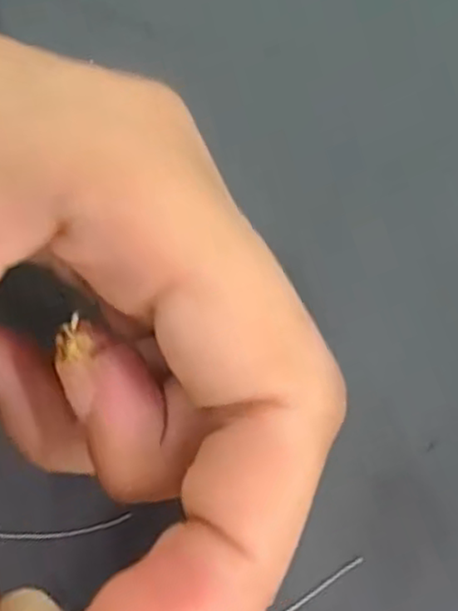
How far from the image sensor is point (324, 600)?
0.149 metres

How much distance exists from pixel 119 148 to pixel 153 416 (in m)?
0.037

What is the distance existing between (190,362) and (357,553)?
0.091 m

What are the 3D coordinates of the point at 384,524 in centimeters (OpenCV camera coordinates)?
(3.5, 4.7, 15.2)

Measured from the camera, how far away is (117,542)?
0.150 metres

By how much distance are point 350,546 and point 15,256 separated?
0.104 m

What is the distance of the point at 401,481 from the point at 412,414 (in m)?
0.015

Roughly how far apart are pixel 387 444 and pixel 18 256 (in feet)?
0.335

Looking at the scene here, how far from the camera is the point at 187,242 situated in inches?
3.11

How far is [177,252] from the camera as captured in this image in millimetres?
79

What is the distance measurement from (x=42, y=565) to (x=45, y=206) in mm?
99

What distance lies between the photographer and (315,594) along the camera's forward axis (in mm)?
150

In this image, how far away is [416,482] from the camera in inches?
6.04

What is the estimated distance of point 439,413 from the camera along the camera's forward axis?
0.512 feet

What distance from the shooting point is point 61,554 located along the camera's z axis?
15.1cm

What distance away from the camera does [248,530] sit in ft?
0.252

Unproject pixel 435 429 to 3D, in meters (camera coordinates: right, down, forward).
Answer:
(0.048, 0.028, 0.156)

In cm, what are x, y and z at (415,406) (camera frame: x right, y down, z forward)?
(4.4, 2.3, 15.7)
